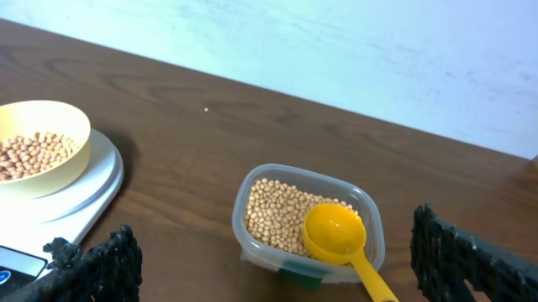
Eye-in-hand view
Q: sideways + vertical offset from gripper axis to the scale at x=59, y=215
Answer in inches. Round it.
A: Aligning the claw with the scale at x=59, y=215 in the gripper's frame takes 8 in left and 4 in down.
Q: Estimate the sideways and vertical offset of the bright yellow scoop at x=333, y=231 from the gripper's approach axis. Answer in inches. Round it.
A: To line the gripper up with the bright yellow scoop at x=333, y=231 in its own frame, it should move 3 in right and 5 in down.
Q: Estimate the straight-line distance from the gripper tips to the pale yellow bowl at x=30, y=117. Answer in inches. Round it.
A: Around 14 in to the pale yellow bowl at x=30, y=117.
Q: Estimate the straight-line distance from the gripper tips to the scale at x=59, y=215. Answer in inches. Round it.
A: Around 11 in to the scale at x=59, y=215.
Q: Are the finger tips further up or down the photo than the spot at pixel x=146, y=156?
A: In the photo, the finger tips appear further down.
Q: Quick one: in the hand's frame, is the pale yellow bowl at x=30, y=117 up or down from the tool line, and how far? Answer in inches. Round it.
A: The TCP, moving up or down in the tool frame to center on the pale yellow bowl at x=30, y=117, needs to go 1 in down.
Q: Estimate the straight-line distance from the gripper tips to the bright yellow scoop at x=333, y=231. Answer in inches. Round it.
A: Around 8 in to the bright yellow scoop at x=333, y=231.
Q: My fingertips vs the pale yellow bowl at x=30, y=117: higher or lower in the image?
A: The fingertips are lower in the image.
